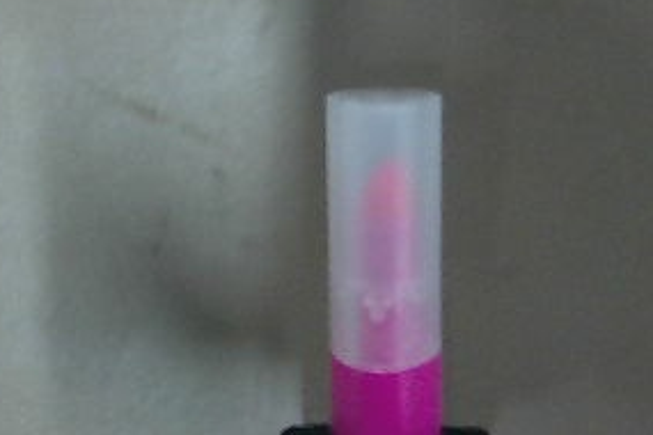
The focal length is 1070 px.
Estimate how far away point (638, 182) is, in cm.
16.7
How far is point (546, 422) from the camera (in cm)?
17.7
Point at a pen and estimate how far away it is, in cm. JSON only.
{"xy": [383, 133], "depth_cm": 14.8}
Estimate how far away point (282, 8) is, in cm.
16.5
